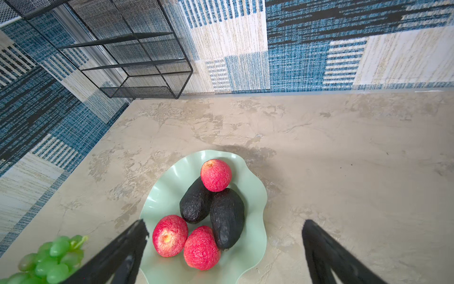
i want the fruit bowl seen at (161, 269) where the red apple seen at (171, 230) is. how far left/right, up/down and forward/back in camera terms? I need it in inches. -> 0.4 to the right / 1.9 up / 0.6 forward
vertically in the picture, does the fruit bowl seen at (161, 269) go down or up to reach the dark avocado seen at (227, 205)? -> up
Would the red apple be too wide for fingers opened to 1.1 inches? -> Yes.
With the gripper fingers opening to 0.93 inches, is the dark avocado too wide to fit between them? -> Yes.
